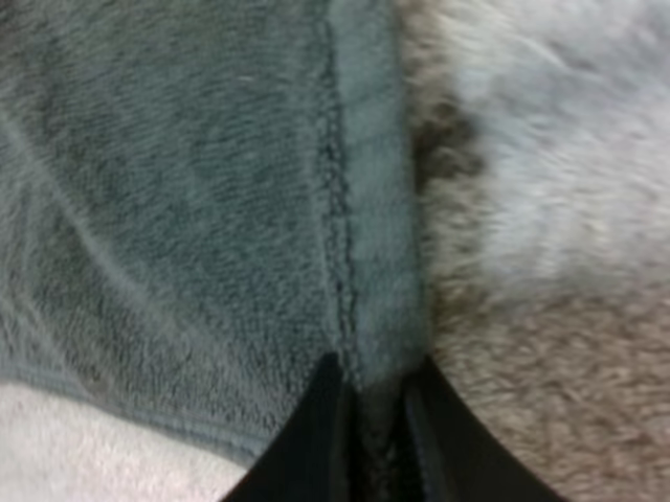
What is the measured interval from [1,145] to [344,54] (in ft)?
0.320

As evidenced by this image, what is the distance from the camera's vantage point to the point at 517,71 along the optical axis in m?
0.088

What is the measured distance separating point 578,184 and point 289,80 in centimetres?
5.1

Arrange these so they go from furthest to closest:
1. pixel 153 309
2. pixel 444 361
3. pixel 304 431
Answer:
pixel 153 309
pixel 444 361
pixel 304 431

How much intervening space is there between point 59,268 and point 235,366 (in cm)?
5.7

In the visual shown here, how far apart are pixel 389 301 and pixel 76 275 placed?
0.292 feet

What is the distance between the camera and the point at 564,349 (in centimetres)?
9.5

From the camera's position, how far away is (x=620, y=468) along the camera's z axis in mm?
93

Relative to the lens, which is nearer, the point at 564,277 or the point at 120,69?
the point at 564,277

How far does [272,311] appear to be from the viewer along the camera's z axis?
0.125 m

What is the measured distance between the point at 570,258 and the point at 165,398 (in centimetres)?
10.2

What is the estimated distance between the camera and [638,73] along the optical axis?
0.080 metres

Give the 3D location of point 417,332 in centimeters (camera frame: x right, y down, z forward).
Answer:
(1.2, 1.2, 10.3)

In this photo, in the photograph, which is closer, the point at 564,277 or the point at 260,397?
the point at 564,277

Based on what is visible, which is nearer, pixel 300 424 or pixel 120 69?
pixel 300 424

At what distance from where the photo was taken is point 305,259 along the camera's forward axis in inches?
4.60

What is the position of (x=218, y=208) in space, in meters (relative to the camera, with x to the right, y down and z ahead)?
(-0.024, -0.010, 0.125)

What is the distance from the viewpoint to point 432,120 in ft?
0.320

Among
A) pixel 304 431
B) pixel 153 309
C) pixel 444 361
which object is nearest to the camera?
pixel 304 431

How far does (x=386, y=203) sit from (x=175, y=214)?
5.1cm

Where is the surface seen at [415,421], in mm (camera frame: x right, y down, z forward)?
(10, 22, 86)

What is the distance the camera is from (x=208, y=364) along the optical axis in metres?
0.139

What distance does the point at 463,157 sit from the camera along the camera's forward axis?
0.317 feet
